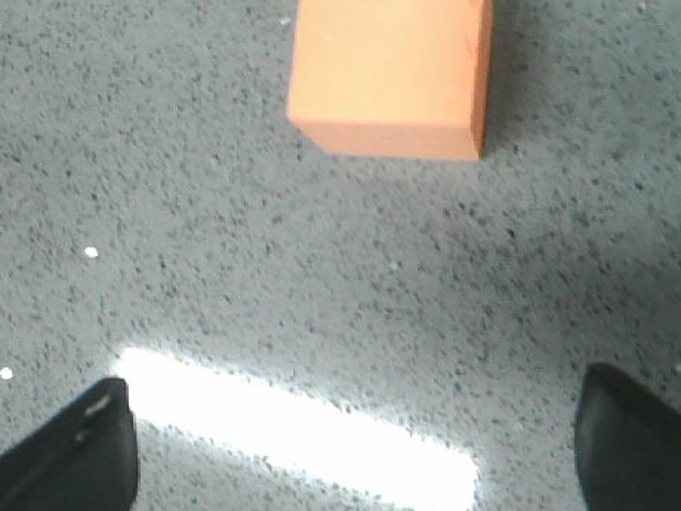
distance from camera to the spot at column 515, row 427 (cm): 27.5
the spot at column 276, row 97 distance from lens (cm): 30.3
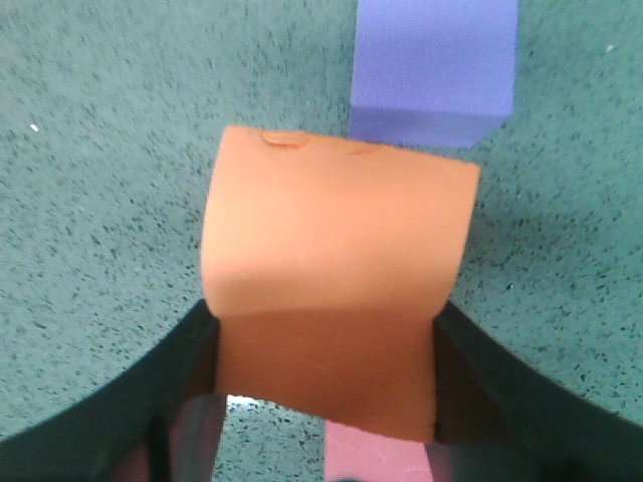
distance from camera to the spot at column 163, row 367 (cm): 8.5
the spot at column 425, row 308 distance from lens (cm): 10.4
